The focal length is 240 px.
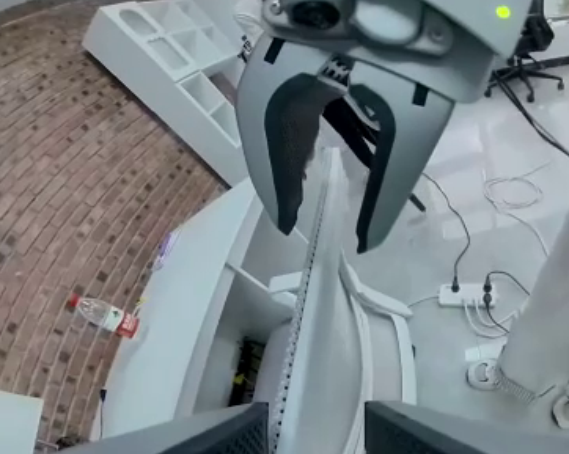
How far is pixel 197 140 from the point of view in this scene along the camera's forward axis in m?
1.481

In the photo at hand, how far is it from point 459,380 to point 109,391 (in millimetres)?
1201

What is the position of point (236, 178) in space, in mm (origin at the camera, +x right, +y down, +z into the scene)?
(-320, -329, 1635)

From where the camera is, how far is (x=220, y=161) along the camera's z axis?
5.119 ft

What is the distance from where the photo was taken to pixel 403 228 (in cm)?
121.1

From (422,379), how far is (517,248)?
0.682m

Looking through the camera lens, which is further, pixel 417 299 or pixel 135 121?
pixel 135 121

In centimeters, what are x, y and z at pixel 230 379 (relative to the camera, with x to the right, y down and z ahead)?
(-32.5, 81.4, 112.1)

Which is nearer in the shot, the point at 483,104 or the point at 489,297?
the point at 489,297

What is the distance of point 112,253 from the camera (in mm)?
996

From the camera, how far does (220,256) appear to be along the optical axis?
1.931 feet

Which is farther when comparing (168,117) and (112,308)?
(168,117)

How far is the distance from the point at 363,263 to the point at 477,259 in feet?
1.866

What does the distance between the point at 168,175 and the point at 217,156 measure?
1.052 ft

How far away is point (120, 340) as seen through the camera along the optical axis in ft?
2.819

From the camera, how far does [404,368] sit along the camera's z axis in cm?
41.2

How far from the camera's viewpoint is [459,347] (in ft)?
2.069

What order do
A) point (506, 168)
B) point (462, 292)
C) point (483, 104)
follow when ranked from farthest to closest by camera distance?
point (483, 104) → point (506, 168) → point (462, 292)

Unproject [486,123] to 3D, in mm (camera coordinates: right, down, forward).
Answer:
(1370, -831, 1340)

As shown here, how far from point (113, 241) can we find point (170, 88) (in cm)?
86.6

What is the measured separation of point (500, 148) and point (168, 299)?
1.836 m

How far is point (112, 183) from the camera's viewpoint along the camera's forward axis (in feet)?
3.628

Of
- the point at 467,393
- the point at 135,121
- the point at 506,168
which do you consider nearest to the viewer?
the point at 467,393
